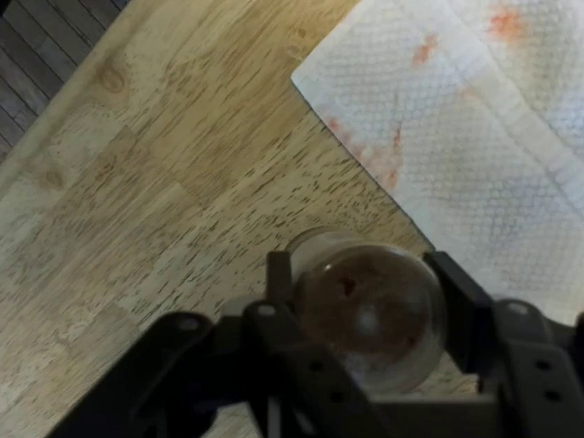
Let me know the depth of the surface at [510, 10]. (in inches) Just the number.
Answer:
9
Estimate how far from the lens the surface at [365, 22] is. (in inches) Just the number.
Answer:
10
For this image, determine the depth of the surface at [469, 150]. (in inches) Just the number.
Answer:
10
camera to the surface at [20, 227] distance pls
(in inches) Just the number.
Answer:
12
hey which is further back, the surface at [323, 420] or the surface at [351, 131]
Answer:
surface at [351, 131]
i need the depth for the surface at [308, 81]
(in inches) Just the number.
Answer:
10
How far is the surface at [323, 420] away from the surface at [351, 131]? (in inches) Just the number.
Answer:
8
